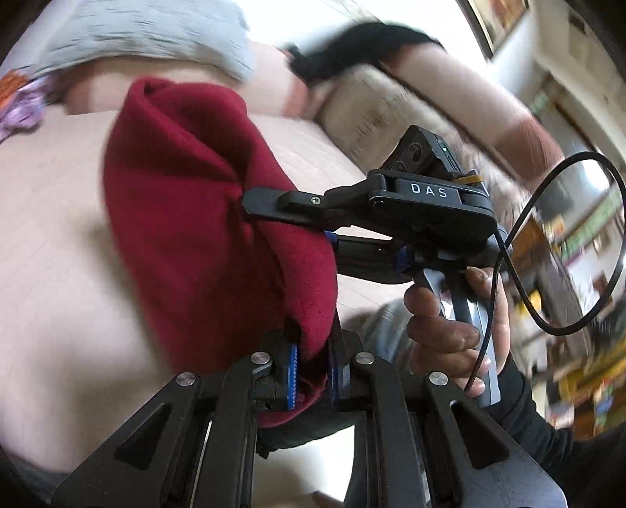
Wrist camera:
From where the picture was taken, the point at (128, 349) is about 185mm away.
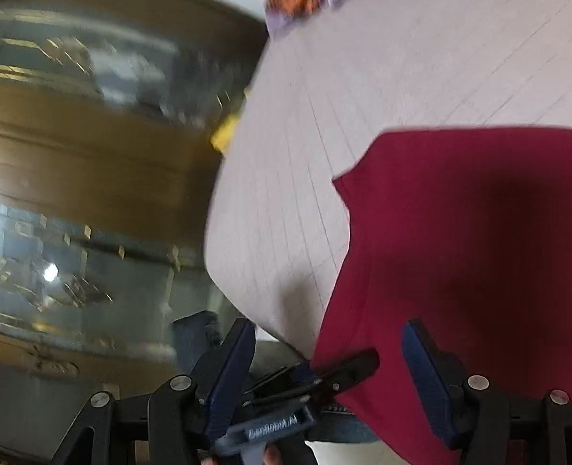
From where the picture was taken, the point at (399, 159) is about 255mm away.
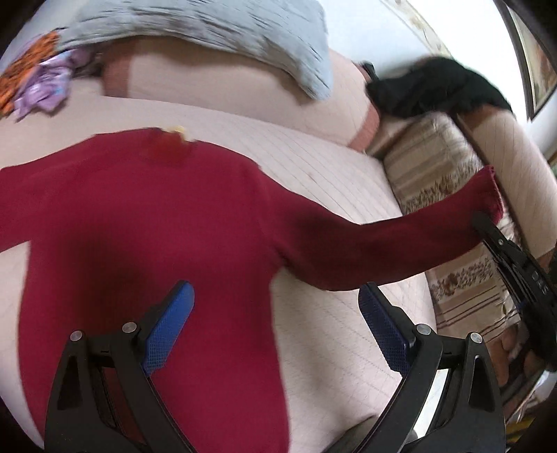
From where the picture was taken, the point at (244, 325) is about 226mm away.
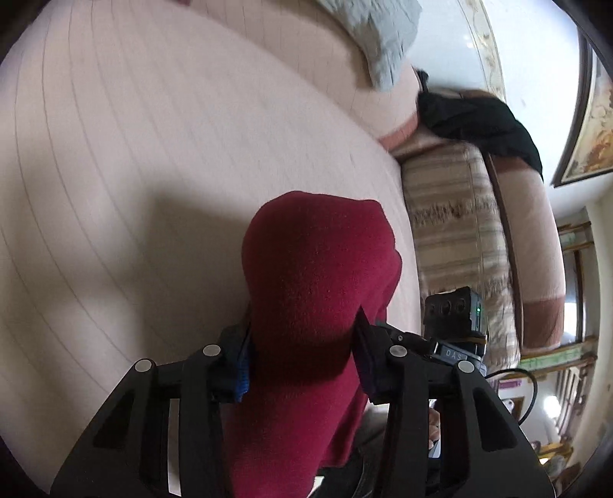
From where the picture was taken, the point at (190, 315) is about 184mm away.
